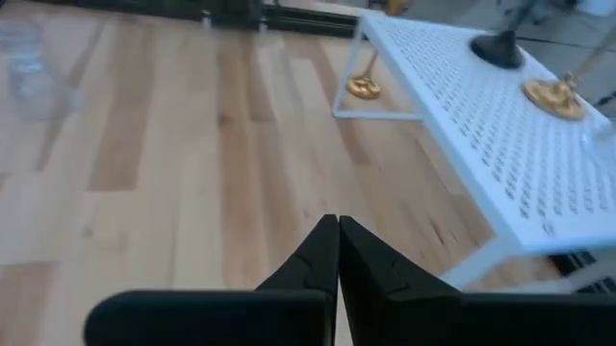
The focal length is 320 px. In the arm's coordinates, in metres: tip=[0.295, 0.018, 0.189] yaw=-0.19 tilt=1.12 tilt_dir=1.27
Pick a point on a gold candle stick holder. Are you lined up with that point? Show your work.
Gold candle stick holder: at (554, 96)
Going straight down, the gripper lands: below the image
Gap right in the image ~ 0.253 m
Gap up in the image ~ 0.214 m
Image right, in the arm's axes = (cos(yaw), sin(yaw)) = (cos(-0.19), sin(-0.19)) = (0.982, -0.189)
Image up, in the arm's axes = (-sin(yaw), cos(yaw)) = (0.189, 0.982)
Move = gap right * image right + gap up * image up = 0.253 * (0.982, -0.189) + 0.214 * (0.189, 0.982) = (0.289, 0.162) m
Goal = tip + move = (0.295, 0.018) + (0.289, 0.162) = (0.584, 0.180) m
Distance to move = sqrt(0.289**2 + 0.162**2) = 0.331 m
Lined up (within 0.02 m)? 0.331 >= 0.02, so no
